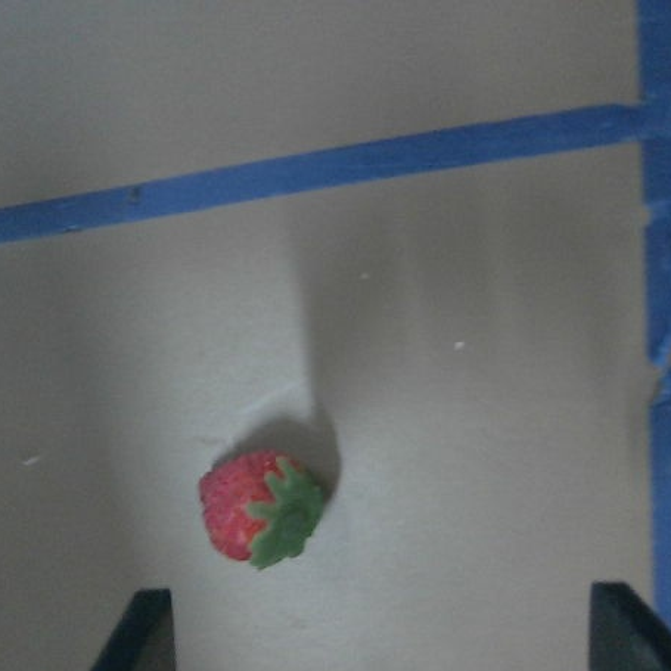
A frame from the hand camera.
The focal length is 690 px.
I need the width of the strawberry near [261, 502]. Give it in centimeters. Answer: My estimate is 3.2 cm.
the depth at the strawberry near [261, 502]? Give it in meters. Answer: The strawberry near [261, 502] sits about 0.177 m away.
